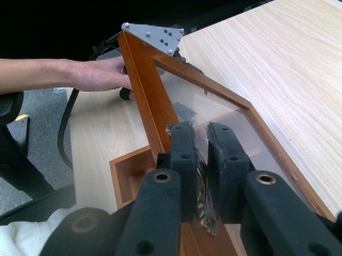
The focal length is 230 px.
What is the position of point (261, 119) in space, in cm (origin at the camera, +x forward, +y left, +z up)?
(32.2, -12.7, 1.1)

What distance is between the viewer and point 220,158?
0.079m

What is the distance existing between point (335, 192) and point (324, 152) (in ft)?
0.184

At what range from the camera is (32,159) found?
4.256 ft

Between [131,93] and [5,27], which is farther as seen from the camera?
[5,27]

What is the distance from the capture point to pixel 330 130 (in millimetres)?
321

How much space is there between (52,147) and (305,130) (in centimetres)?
130.3

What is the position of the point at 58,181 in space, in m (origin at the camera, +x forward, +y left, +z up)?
(1.175, 0.561, -0.269)

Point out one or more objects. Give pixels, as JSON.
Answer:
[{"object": "glazed lid", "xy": [204, 101]}]

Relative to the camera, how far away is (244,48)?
1.492ft

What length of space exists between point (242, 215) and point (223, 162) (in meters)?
0.019

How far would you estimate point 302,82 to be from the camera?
0.377 m

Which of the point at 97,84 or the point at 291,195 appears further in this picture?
the point at 97,84

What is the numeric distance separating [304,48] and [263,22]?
0.113m

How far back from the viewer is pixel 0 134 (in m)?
0.404

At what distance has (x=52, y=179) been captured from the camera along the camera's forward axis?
3.906 ft

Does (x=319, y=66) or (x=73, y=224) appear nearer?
(x=73, y=224)

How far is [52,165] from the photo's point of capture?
1240 millimetres
